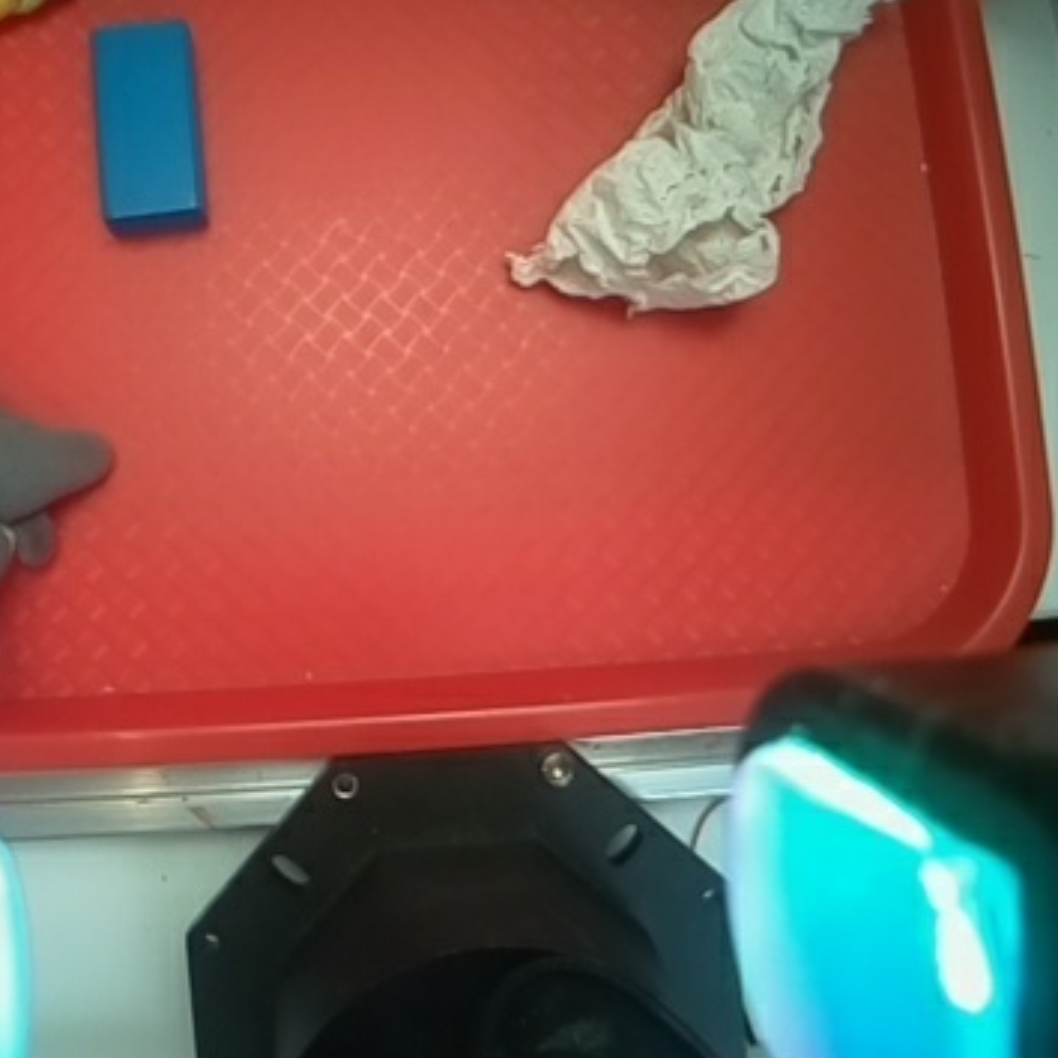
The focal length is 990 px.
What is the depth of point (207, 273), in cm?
28.9
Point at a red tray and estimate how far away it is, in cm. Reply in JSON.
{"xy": [422, 500], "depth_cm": 28.7}
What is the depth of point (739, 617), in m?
0.28
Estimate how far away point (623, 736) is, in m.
0.27
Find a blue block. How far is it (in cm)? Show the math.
Position in the image: (150, 162)
Endpoints: (140, 24), (157, 232)
Apparent size = sqrt((157 - 140)^2 + (232 - 24)^2) = 209 px
Physical size ≈ 6.2 cm
Depth = focal length * physical size / apparent size = 990 * 6.2 / 209 = 29.4 cm
